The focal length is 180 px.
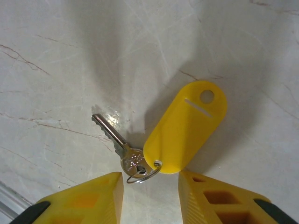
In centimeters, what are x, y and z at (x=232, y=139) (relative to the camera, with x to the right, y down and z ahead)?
(3.8, 1.2, 8.2)

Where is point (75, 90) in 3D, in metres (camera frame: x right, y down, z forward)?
(-0.037, -0.011, 0.094)

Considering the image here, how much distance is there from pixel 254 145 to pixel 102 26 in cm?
8.6

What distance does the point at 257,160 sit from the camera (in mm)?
82

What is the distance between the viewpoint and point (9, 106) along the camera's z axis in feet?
0.35

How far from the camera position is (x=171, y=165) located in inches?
3.32

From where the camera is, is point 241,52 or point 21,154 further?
point 21,154

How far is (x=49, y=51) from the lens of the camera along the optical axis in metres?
0.09

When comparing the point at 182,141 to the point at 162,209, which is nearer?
the point at 182,141

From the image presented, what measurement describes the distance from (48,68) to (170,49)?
0.208ft

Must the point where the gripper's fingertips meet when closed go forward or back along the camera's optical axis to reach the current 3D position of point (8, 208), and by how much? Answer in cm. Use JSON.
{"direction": "forward", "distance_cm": 4.2}

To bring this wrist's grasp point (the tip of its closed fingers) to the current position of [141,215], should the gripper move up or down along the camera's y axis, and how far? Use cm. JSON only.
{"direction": "down", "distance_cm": 2.5}

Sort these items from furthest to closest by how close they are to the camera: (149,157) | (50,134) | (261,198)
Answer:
1. (50,134)
2. (149,157)
3. (261,198)

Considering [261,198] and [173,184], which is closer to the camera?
[261,198]

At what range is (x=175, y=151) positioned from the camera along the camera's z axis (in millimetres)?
82

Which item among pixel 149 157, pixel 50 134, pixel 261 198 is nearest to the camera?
pixel 261 198

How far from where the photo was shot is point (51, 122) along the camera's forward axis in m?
0.10

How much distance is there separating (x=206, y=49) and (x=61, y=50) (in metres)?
0.07

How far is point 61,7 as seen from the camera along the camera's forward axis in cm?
8.4

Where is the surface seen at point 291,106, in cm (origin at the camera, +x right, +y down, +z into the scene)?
(5.7, -0.2, 7.3)

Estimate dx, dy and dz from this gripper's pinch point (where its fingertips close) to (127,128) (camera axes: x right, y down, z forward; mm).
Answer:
(-11, -27, 0)

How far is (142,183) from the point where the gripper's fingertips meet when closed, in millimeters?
9

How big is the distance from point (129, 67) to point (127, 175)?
0.06 metres

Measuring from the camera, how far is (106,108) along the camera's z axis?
0.09m

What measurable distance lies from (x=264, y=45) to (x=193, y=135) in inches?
1.74

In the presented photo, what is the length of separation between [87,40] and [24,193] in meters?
0.11

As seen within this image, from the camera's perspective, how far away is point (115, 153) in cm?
9.9
